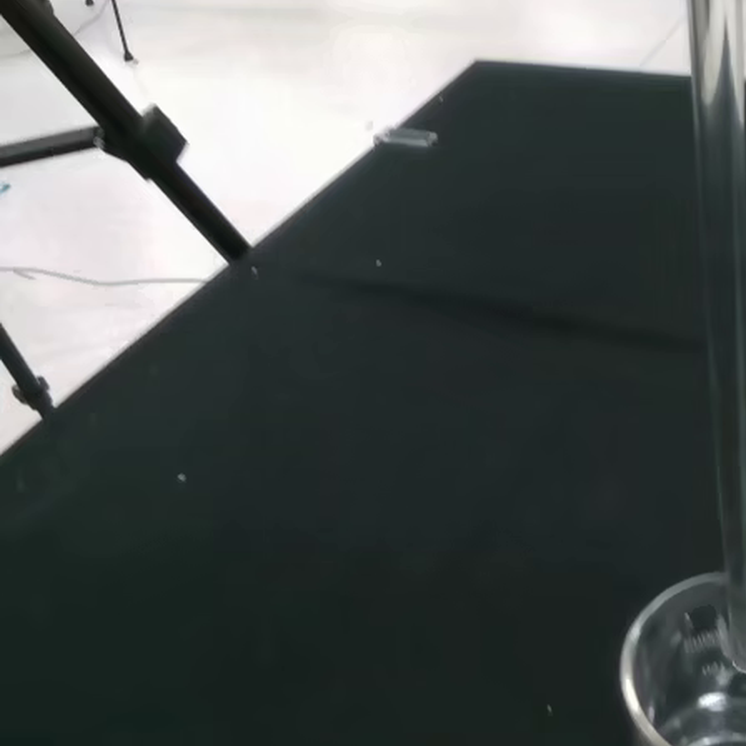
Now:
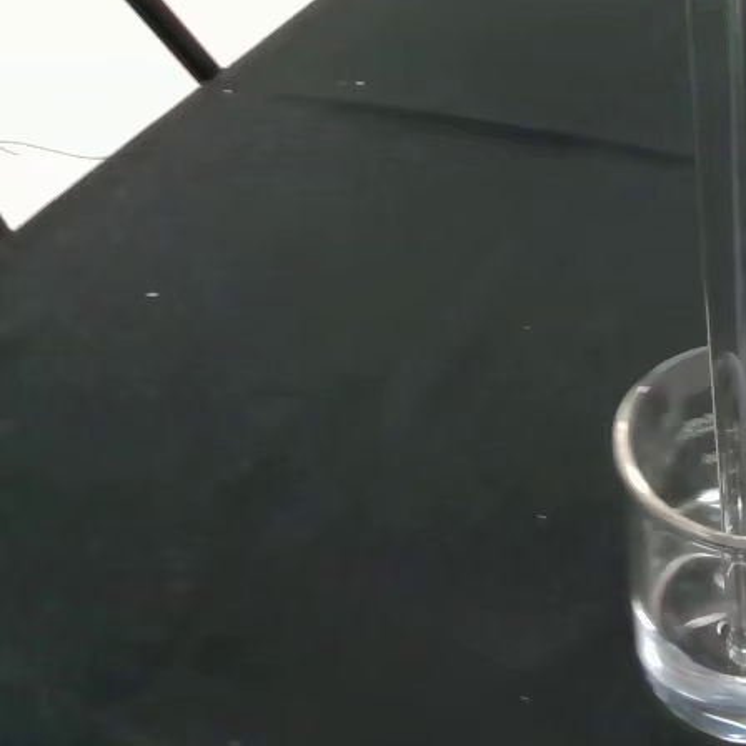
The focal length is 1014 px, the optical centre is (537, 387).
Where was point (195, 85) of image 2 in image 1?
[225, 263]
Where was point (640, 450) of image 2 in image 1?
[643, 680]
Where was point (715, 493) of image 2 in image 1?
[714, 698]
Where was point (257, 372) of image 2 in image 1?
[282, 556]
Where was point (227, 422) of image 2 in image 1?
[253, 608]
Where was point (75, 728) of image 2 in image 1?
out of view
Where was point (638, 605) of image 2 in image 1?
out of view
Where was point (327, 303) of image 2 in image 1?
[348, 486]
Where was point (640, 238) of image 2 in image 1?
[640, 422]
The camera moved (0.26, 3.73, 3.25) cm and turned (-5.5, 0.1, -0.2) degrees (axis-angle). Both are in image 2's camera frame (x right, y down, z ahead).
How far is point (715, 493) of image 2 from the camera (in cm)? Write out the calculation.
Match in image 1: (714, 698)
Lens distortion: small
Corrected for the turn = (714, 698) rotated by (5.5, -0.1, 0.2) degrees = (707, 595)
Parallax in y = 595 - 493 = 102 px
Pixels from centre = 595 - 387 = 208 px
Depth = (focal length · move down - pixels from centre · move ahead) / parallax = (1014 · 3.73 - 208 · 3.25) / 102 = (3782.22 - 676) / 102 = 3106.22 / 102 = 30.5 cm
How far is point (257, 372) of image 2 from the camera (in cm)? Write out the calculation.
Match in image 1: (282, 556)
Lens distortion: small
Corrected for the turn = (282, 556) rotated by (5.5, -0.1, 0.2) degrees = (283, 456)
Parallax in y = 456 - 372 = 84 px
Pixels from centre = 456 - 387 = 69 px
Depth = (focal length · move down - pixels from centre · move ahead) / parallax = (1014 · 3.73 - 69 · 3.25) / 84 = (3782.22 - 224.25) / 84 = 3557.97 / 84 = 42.4 cm
